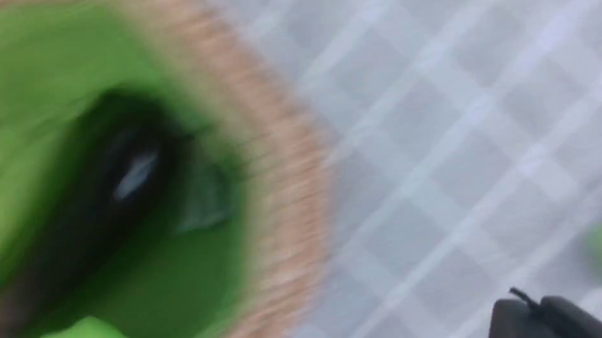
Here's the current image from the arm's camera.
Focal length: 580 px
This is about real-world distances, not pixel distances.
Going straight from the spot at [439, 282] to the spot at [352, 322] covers 5 centimeters.
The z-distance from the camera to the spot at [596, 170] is 30 centimeters.
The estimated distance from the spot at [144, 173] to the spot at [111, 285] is 5 centimeters.
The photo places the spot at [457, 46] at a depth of 31 centimeters.
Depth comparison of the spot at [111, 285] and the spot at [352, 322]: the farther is the spot at [352, 322].
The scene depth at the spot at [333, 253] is 32 centimeters.
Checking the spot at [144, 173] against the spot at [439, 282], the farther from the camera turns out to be the spot at [439, 282].
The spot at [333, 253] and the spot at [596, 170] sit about 14 centimeters from each other.
